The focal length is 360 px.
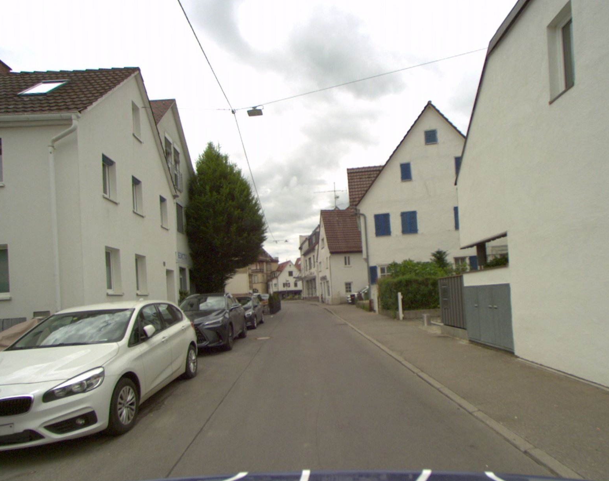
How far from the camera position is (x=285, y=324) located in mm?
17132

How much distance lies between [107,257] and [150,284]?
2.20 metres

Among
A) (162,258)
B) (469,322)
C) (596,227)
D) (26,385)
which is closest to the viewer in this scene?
(26,385)

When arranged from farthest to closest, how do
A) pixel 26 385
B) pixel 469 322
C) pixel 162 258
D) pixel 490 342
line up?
1. pixel 162 258
2. pixel 469 322
3. pixel 490 342
4. pixel 26 385

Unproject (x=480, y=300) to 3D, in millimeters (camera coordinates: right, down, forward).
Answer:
(3714, 1287, 7405)

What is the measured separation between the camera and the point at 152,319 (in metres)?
5.58

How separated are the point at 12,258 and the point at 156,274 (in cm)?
453

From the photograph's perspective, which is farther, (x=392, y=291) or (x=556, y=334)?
(x=392, y=291)

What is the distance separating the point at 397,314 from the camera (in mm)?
14910

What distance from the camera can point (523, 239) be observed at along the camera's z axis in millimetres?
5858

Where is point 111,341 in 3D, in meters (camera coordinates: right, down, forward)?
(-3.55, 1.85, 6.37)

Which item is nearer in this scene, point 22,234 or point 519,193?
point 519,193

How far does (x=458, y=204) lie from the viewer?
8525 millimetres

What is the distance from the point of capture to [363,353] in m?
8.63

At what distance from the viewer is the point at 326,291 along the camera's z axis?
1489 inches

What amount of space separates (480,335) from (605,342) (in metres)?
3.40

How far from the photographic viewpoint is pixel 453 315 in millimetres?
9024

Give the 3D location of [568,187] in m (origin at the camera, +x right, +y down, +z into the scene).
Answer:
(3.52, -0.68, 4.88)

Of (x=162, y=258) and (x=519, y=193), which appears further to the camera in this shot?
(x=162, y=258)

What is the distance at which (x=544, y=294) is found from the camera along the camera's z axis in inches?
208

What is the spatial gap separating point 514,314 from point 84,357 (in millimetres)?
6539

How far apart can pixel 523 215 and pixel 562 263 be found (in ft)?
3.91

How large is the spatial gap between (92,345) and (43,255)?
3.95 meters
